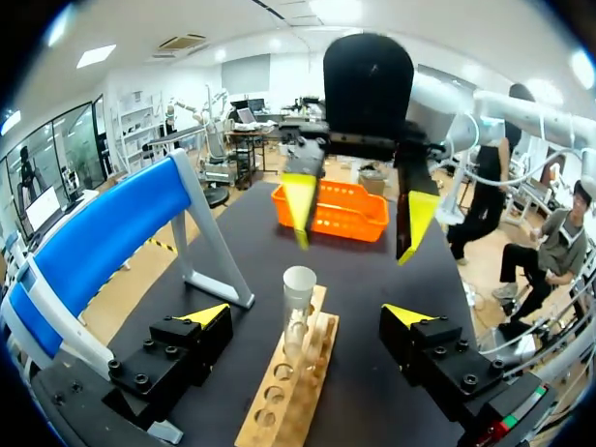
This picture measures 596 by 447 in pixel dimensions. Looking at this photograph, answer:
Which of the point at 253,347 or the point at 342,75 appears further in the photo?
the point at 253,347

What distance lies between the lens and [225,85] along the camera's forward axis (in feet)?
15.874

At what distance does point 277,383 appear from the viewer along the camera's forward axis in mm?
168

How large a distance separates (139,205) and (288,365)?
236 mm

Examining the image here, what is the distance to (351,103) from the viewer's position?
5.38 inches

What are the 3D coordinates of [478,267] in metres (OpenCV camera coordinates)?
(1.742, 0.404, 1.382)

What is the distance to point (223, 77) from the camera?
4.709 metres

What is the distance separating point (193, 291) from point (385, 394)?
1.286ft

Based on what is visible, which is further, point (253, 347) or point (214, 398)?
point (253, 347)

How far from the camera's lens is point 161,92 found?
3.144 meters

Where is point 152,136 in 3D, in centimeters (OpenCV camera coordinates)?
(-327.9, -198.4, 346.7)

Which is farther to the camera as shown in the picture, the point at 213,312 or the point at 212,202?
the point at 212,202

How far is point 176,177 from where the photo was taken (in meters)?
0.215

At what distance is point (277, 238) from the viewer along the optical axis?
1.668 ft

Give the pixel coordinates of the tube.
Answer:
[299, 285]

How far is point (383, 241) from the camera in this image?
0.504 meters

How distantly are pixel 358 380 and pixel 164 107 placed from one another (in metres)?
5.429

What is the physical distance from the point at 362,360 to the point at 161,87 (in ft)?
17.956
